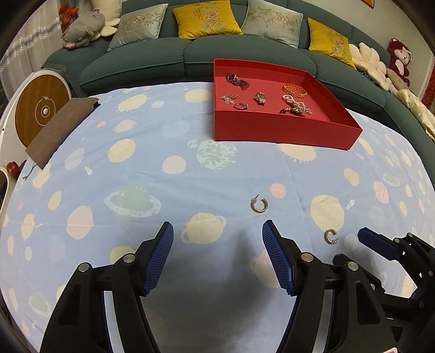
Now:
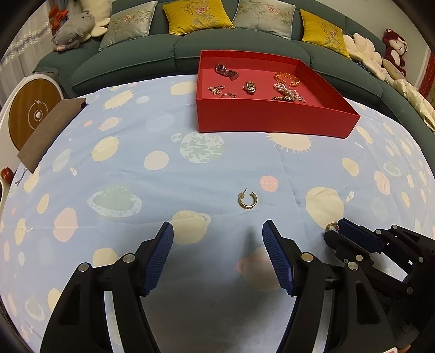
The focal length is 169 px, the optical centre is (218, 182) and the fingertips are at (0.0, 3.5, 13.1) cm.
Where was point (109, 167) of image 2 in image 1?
[126, 169]
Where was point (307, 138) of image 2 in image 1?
[312, 149]
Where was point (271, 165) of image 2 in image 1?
[280, 174]
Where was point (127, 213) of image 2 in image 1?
[146, 213]
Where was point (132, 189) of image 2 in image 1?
[151, 190]
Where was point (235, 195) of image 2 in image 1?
[248, 200]
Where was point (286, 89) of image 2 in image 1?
[295, 101]
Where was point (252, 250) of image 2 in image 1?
[262, 250]
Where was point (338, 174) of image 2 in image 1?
[339, 183]
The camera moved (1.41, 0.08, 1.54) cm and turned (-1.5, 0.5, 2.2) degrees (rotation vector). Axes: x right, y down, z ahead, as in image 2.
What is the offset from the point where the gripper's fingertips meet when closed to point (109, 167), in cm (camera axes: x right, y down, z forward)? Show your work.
In image 1: (126, 169)
Lens distortion: too large to triangulate
Estimated depth ≈ 17.3 cm
Right of the camera ≈ -13.1 cm
Down from the camera ≈ -1.8 cm
From the fingertips = (right, down, depth) - fingertips = (-13.1, -1.8, 17.3) - (0.0, 3.5, 13.1) = (-13.1, -5.3, 4.2) cm
If I closed now, would that point be between the fingertips? no
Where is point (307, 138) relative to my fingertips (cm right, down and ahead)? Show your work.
In image 1: (312, 149)
Lens distortion: too large to triangulate
Estimated depth ≈ 20.5 cm
Right of the camera ≈ 12.3 cm
Down from the camera ≈ -6.1 cm
From the fingertips = (right, down, depth) - fingertips = (12.3, -6.1, 20.5) - (0.0, 3.5, 13.1) = (12.3, -9.6, 7.4) cm
If I closed now, would that point be between the fingertips? no
